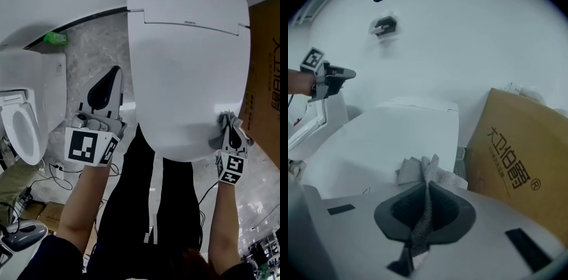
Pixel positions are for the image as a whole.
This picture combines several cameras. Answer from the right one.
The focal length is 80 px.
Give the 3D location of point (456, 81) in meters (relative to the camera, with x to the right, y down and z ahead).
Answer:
(0.198, -0.409, 0.494)

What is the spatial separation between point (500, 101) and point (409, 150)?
0.519 metres

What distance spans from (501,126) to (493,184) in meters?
0.274

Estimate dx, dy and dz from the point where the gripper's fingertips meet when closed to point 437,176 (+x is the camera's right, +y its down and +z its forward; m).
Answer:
(0.021, 0.002, 0.010)

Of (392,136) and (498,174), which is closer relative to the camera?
(392,136)

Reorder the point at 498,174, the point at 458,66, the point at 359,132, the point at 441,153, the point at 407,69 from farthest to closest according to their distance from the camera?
the point at 407,69 > the point at 458,66 > the point at 498,174 > the point at 359,132 > the point at 441,153

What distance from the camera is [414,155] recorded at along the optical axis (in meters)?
0.166

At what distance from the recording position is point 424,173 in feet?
0.379

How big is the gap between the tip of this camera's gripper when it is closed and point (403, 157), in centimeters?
7.1

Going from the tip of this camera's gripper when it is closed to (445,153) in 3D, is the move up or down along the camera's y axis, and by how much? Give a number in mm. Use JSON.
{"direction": "up", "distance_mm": 23}

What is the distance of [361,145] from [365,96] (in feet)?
2.719

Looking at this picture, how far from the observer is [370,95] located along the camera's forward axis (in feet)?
2.157

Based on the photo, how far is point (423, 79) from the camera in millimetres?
527

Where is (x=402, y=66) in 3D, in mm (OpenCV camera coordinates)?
(-190, -555, 481)

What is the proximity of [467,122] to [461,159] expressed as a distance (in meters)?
0.366

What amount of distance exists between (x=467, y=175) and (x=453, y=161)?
592mm

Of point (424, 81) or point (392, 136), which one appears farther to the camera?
point (424, 81)

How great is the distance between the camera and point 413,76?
52.0 cm

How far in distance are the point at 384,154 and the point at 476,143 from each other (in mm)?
629

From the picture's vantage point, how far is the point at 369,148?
0.553 ft

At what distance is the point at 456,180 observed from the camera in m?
0.115

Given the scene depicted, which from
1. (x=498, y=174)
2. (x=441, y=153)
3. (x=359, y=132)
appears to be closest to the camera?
(x=441, y=153)

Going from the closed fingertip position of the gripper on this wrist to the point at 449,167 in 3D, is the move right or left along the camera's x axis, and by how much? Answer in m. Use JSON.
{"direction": "right", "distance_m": 0.047}

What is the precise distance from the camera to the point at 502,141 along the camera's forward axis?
0.301 metres

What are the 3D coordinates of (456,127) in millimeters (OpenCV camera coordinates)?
(91, -40, 258)

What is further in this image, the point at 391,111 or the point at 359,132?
the point at 391,111

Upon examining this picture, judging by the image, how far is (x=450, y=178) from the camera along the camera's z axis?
11.5 centimetres
